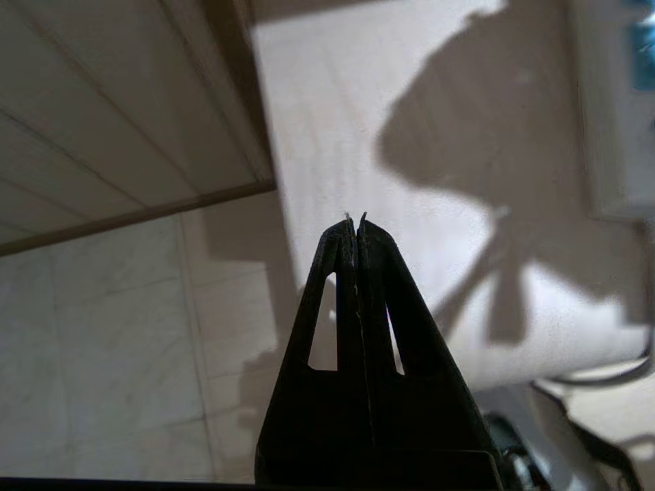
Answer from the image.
1. the depth at the surface at (479, 99)? [millimetres]
248 millimetres
2. how far apart the surface at (597, 29) and the surface at (443, 183)
[millimetres]
105 millimetres
3. Find the distance between the surface at (453, 64) and the surface at (99, 334). [millimetres]
818 millimetres
4. Work out whether the surface at (99, 334) or the surface at (443, 183) is the more distant one.
the surface at (99, 334)
5. please estimate depth for the surface at (453, 64)
[millimetres]
251 millimetres
6. How far back from the lens is the surface at (112, 198)? [millimetres]
728 millimetres
7. How far is the surface at (112, 198) located from the surface at (506, 93)? [millimetres]
661 millimetres
